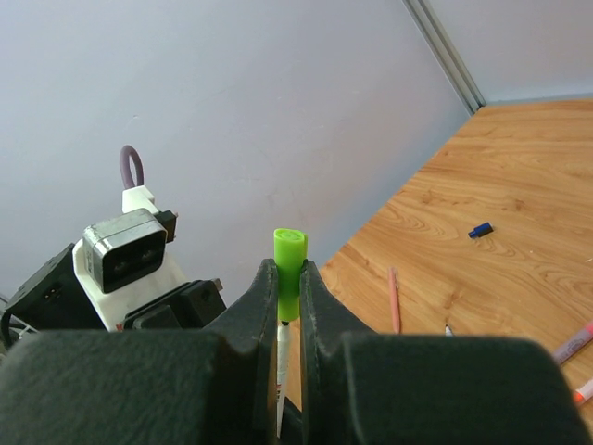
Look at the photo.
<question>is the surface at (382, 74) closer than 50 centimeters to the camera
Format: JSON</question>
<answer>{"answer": false}</answer>
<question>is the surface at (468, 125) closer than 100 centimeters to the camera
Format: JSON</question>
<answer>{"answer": true}</answer>
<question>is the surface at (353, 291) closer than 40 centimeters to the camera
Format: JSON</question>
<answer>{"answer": false}</answer>
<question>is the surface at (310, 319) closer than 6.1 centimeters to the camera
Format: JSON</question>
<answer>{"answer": false}</answer>
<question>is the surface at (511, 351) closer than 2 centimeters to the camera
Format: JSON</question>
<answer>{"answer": false}</answer>
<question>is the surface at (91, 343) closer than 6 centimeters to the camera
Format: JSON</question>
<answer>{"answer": true}</answer>
